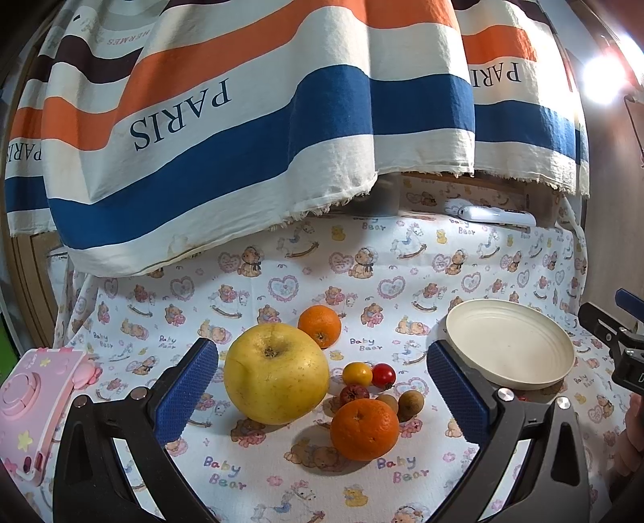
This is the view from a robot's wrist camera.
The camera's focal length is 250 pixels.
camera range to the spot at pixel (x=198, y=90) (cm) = 19.2
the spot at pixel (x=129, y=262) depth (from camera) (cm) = 20.9
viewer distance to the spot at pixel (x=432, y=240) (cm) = 28.6
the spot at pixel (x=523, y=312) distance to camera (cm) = 28.5
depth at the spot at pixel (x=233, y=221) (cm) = 22.5
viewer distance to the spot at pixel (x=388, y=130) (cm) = 22.6
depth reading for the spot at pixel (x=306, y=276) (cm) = 29.2
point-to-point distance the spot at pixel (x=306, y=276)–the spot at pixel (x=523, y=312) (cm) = 34.0
